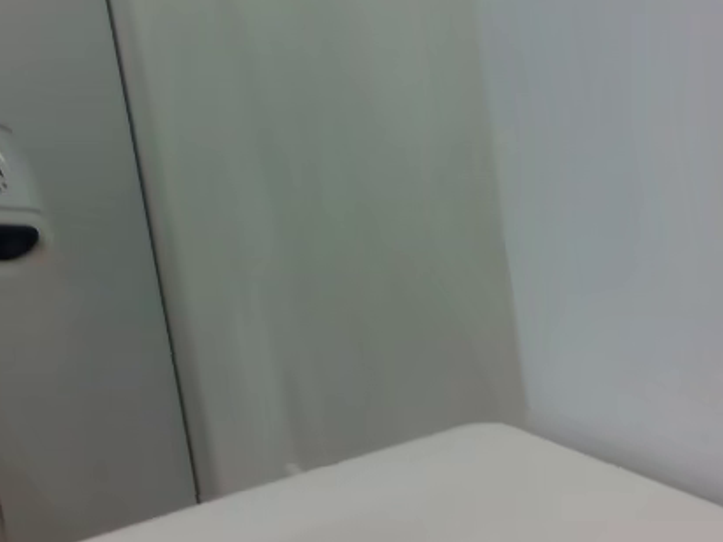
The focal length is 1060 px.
The distance between the camera and point (x=188, y=288) comes out to 64.5 in.
The distance separating point (x=188, y=288) and point (x=316, y=171) is roughly 19.7 in.
From point (x=504, y=57) to point (x=432, y=246) it is 14.2 in.
The depth of point (x=504, y=57) is 27.3 in.
The camera is separated from point (x=316, y=171) by 47.6 in.
